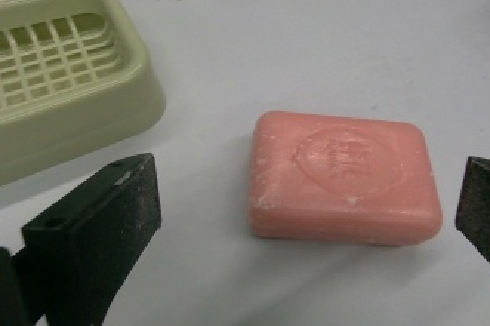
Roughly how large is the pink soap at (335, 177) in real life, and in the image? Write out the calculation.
True size ~ 7.2 cm
Opposite edges: (250, 172), (433, 184)
Size in the image = sqrt((433 - 250)**2 + (184 - 172)**2) = 183 px
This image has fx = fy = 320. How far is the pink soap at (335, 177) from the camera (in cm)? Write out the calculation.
Distance from the camera = focal length * true size / size in the image = 320 * 7.2 / 183 = 12.6 cm
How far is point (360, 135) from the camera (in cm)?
13.5
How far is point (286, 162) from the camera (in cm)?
12.5
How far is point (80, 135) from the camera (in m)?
0.14
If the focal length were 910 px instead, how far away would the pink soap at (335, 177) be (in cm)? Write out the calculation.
Distance from the camera = focal length * true size / size in the image = 910 * 7.2 / 183 = 35.8 cm
